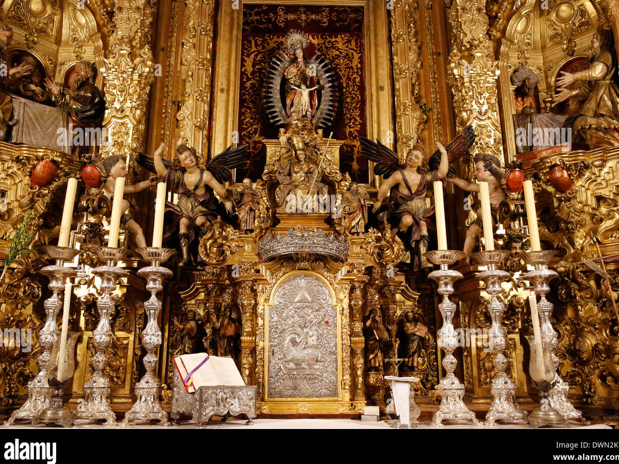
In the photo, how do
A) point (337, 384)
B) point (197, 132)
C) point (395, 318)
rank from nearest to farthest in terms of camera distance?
point (337, 384)
point (395, 318)
point (197, 132)

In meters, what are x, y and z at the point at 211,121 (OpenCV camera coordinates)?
(-1.49, -1.68, 7.93)

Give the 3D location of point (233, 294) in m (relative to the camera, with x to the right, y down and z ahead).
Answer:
(-0.74, 0.61, 5.09)

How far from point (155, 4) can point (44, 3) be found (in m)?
1.58

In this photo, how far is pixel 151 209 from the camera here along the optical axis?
22.2 ft

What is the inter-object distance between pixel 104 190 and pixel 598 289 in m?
5.55

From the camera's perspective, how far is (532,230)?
12.0 ft

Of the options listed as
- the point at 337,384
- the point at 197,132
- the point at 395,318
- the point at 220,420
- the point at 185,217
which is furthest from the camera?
the point at 197,132

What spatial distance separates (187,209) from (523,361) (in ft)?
13.8

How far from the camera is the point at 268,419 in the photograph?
403 cm

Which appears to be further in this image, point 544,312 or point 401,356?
point 401,356

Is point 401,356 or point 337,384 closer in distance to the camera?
point 337,384

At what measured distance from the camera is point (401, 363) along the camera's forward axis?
554 cm

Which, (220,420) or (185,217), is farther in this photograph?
(185,217)

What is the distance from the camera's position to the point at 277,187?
560 centimetres

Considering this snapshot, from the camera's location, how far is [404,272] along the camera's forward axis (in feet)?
20.3

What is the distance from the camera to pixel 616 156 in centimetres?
613

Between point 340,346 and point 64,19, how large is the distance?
6495mm

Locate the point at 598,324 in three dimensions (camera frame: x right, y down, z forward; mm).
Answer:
(3057, 977, 5523)

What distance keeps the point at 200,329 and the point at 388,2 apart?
6167 mm

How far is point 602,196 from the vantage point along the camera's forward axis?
19.9ft

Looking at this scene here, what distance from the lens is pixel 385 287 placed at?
5.29 m
